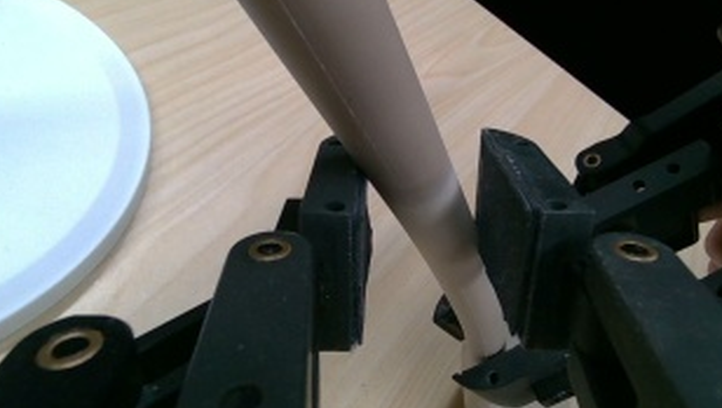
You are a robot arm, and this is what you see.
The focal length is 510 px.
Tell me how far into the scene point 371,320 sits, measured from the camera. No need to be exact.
about 23 centimetres

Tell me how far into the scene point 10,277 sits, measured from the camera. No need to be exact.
about 18 centimetres

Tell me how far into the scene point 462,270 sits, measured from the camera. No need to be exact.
about 11 centimetres

